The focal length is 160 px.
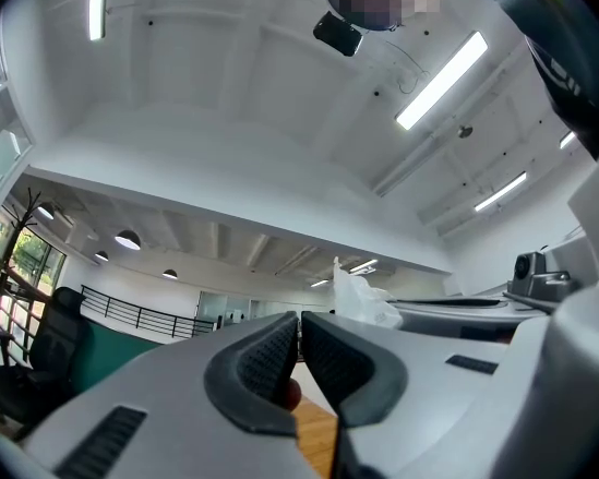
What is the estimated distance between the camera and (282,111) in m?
1.857

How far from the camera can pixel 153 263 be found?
14.478ft

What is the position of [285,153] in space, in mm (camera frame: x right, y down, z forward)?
(-185, -1146, 2025)

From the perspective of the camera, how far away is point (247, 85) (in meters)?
1.551

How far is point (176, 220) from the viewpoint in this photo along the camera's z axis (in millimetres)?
3626

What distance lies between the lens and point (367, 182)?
2632 millimetres

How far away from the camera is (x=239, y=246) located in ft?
15.809

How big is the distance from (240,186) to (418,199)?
324.9 centimetres

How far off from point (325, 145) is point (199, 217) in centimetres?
196.9

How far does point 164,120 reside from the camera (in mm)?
1413

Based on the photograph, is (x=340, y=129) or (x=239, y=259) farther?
(x=239, y=259)

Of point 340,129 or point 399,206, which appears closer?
point 340,129

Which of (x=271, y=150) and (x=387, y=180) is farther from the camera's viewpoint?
(x=387, y=180)

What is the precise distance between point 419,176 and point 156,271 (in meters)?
7.445

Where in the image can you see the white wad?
[366, 298]

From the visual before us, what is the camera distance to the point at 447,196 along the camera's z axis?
8.730 ft

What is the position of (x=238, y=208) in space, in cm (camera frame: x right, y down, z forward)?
(-55.0, -27.4, 141.3)

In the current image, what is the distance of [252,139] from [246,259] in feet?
14.247
